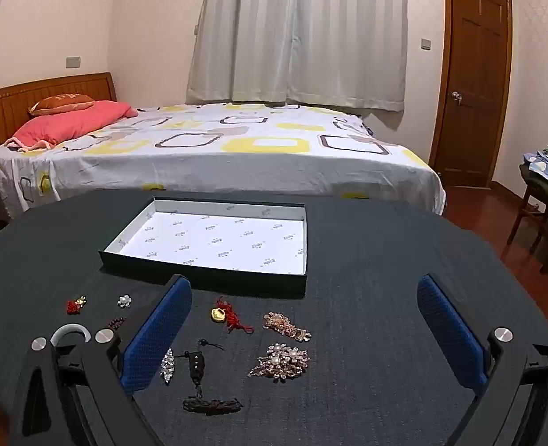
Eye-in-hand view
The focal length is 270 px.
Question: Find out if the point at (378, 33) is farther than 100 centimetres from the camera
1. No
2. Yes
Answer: 2

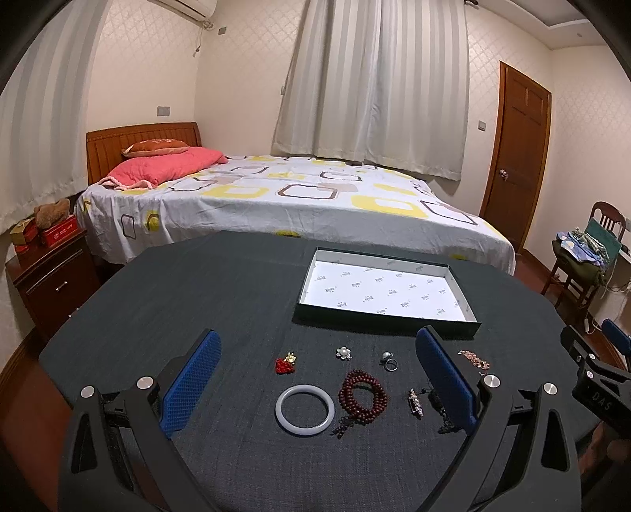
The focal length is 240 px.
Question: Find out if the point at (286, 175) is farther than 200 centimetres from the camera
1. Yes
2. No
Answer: 2

